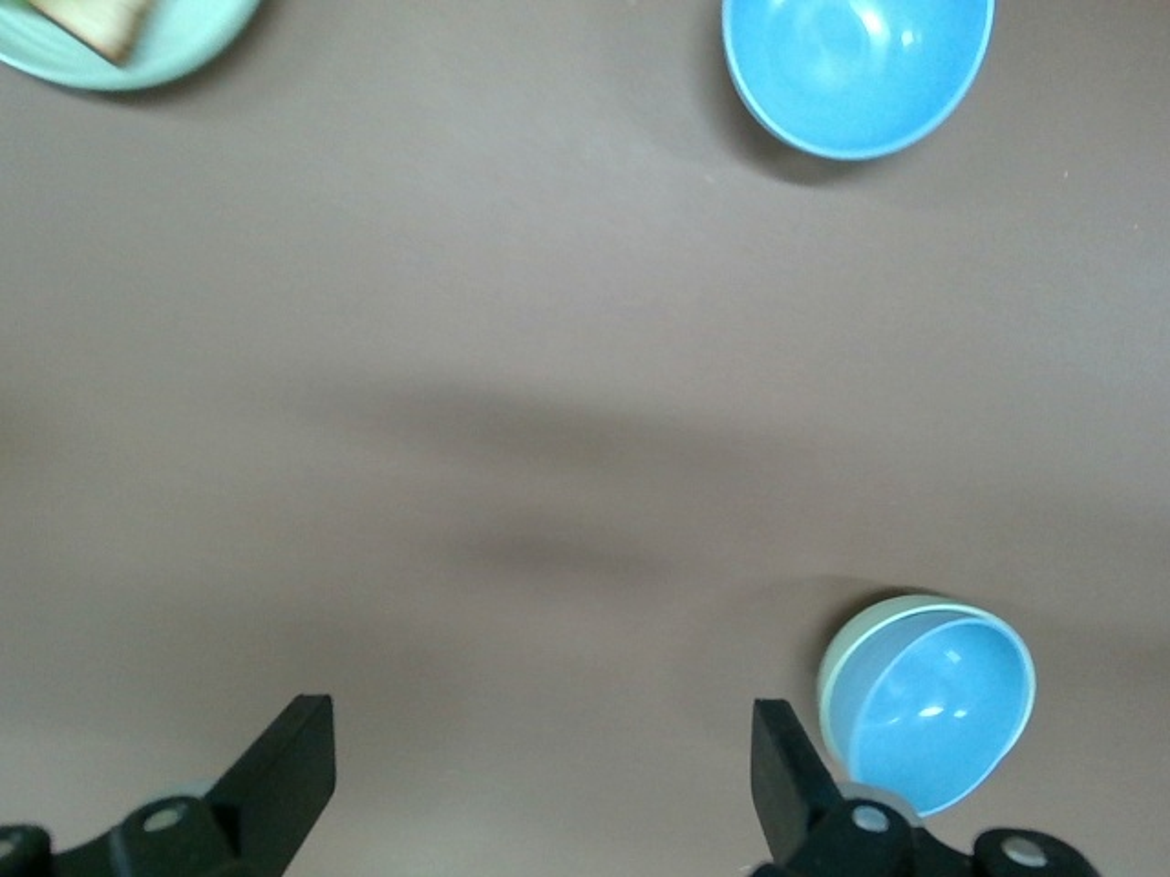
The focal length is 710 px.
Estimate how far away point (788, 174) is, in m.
0.413
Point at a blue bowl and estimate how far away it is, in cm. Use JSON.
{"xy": [847, 77], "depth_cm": 39.3}
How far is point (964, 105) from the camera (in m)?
0.407
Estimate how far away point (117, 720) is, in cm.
47.7
